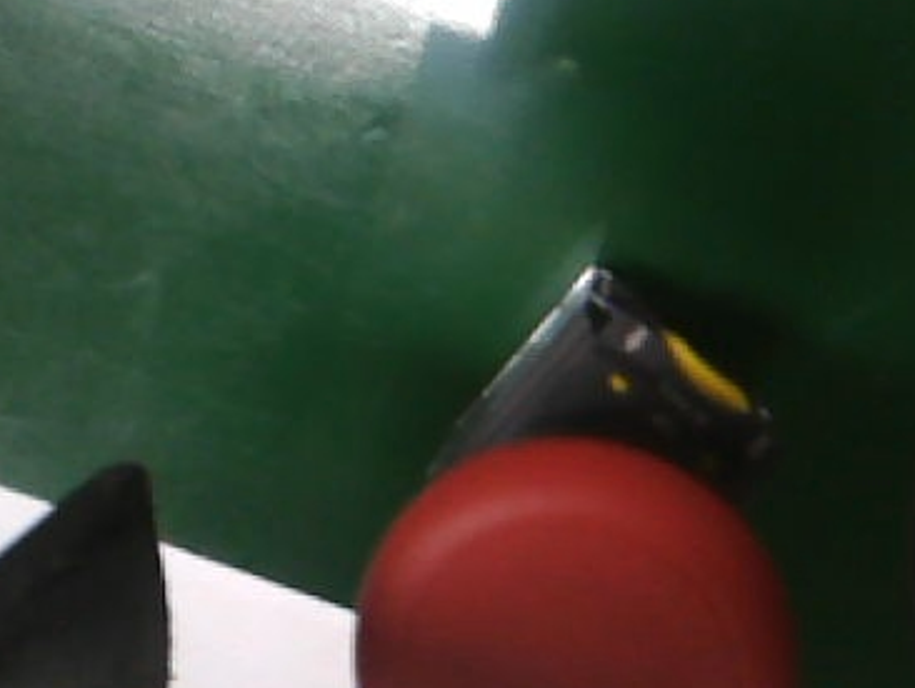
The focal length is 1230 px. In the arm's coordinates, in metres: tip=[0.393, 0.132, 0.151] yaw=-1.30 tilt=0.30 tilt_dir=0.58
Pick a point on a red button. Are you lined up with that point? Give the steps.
Red button: at (573, 641)
Spot straight below the gripper: (556, 549)
Error right in the image ≈ 0.002 m
Error up in the image ≈ -0.007 m
Image right, in the arm's axes = (cos(yaw), sin(yaw)) = (cos(-1.30), sin(-1.30)) = (0.267, -0.964)
Image up, in the arm's axes = (-sin(yaw), cos(yaw)) = (0.964, 0.267)
Move = error right × image right + error up × image up = 0.002 × (0.267, -0.964) + (-0.007) × (0.964, 0.267) = (-0.006, -0.004) m
New position = tip + move = (0.393, 0.132) + (-0.006, -0.004) = (0.387, 0.128) m
Distance to move = √((-0.006)² + (-0.004)²) = 0.007 m
Lined up (within 0.02 m)? 0.007 < 0.02, so yes
